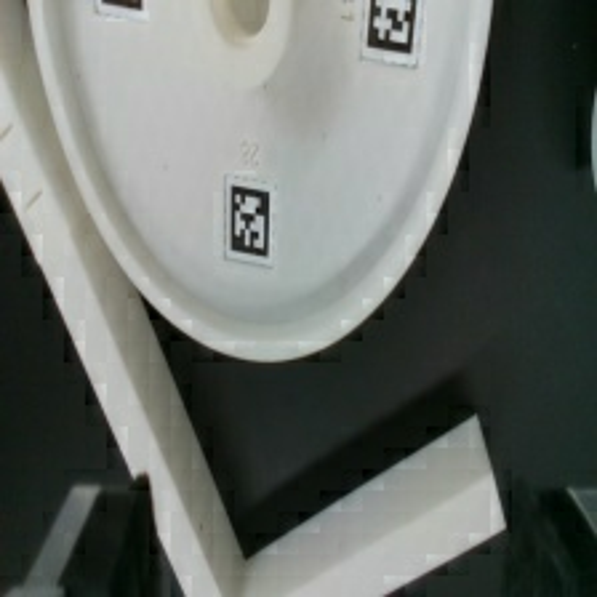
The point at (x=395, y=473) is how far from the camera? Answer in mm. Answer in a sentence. The range from the camera to the point at (x=395, y=473) is 233 millimeters.
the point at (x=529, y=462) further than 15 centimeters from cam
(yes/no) yes
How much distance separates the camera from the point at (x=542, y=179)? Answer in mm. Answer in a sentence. From where the picture was taken, the point at (x=542, y=179) is about 198 millimeters away.
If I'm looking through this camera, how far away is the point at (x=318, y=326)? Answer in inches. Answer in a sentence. Relative to the camera, the point at (x=318, y=326) sits at a depth of 8.5 inches.
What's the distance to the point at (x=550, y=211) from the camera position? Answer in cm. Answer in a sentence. The distance between the lens and the point at (x=550, y=211) is 20.1 centimeters.
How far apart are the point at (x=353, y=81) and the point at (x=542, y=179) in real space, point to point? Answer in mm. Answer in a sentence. The estimated distance from the point at (x=542, y=179) to the point at (x=353, y=81) is 93 millimeters.
